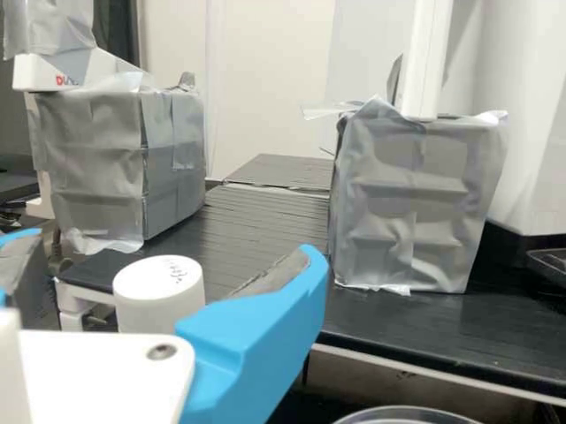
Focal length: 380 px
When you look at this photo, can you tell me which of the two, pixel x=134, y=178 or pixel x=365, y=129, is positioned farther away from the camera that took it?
pixel x=134, y=178
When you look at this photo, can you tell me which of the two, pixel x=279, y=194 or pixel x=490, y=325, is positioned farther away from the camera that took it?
pixel x=279, y=194
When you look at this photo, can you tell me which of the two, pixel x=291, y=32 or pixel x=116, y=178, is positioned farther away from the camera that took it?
pixel x=291, y=32
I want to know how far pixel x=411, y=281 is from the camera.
about 25.6 cm
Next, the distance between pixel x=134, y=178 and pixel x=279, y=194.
about 19.9 cm
